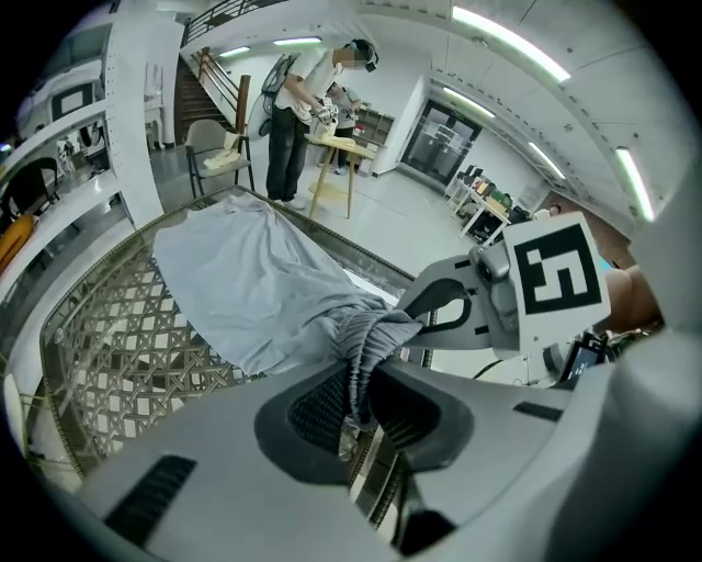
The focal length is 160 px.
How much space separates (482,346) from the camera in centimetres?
11.8

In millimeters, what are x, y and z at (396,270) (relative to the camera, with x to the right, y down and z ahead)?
(84, -17, 330)

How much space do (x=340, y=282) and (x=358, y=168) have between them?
3.514m

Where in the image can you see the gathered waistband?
[371,336]

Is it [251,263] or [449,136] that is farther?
[449,136]

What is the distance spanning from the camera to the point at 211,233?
0.238m

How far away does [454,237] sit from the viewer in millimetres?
2420

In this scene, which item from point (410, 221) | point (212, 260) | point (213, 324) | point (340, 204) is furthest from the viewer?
point (410, 221)

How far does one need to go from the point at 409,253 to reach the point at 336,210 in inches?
36.79

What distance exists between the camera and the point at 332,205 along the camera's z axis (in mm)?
1818

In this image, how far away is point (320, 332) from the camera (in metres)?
0.186

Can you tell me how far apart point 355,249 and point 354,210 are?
1.749m

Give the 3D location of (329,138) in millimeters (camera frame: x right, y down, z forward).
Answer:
(-183, -1018, 989)

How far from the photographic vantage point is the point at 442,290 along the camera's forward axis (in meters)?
0.171

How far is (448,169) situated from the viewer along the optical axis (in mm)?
3966

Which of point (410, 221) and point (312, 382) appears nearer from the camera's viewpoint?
point (312, 382)

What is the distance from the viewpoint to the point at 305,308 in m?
0.208

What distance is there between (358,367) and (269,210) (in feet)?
1.171
